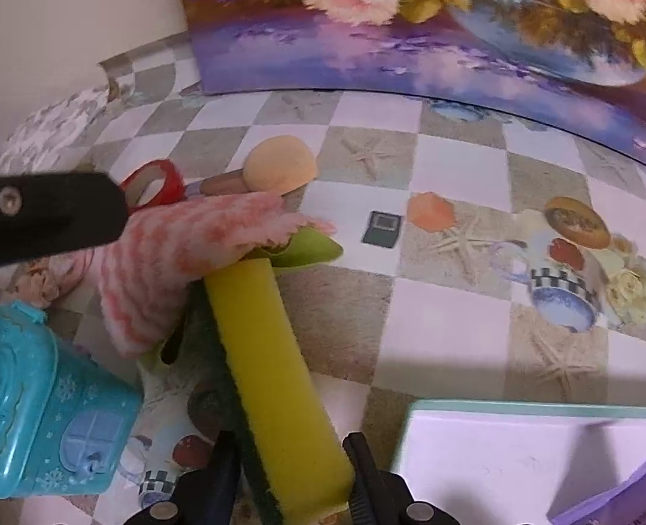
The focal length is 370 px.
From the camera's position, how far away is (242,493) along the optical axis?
14.7 centimetres

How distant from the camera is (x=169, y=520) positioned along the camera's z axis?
0.060m

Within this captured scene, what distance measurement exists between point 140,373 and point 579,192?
0.316 meters

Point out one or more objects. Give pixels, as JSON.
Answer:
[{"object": "green cloth", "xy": [310, 249]}, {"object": "pink-and-white zigzag cloth", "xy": [172, 258]}]

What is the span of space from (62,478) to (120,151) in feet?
0.994

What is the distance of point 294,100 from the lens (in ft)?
0.996

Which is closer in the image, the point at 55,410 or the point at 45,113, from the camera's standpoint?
the point at 55,410

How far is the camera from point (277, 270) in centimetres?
21.1

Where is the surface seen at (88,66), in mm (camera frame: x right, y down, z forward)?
(-338, -330, 427)

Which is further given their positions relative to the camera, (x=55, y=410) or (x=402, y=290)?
(x=402, y=290)

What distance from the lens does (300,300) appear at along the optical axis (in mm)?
199

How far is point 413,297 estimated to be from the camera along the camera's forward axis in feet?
0.626

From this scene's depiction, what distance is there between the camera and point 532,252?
0.196 metres

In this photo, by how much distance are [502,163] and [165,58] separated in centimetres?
36.8

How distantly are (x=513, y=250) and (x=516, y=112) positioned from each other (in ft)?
0.472

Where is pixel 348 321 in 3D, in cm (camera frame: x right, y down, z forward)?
(1.3, 3.0, 18.9)

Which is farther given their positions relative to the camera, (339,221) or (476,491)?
(339,221)

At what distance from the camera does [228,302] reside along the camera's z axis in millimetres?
124
